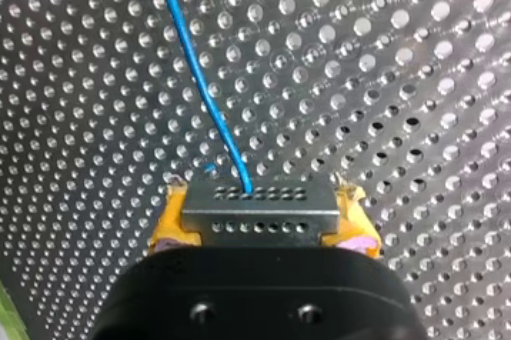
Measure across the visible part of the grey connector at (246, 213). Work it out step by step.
Actual span ≈ 4.2 cm
Edges: (183, 214), (338, 212)
Span in pixels = √((338 − 183)² + (214 − 212)²) = 155 px
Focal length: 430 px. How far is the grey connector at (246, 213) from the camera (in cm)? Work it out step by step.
Depth = focal length × actual span / span in pixels = 430 × 4.2 / 155 = 11.7 cm
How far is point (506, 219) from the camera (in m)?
0.260
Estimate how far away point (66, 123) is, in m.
0.343
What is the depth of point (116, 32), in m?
0.291
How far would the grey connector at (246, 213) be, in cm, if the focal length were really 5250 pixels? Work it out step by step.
Depth = focal length × actual span / span in pixels = 5250 × 4.2 / 155 = 142.3 cm
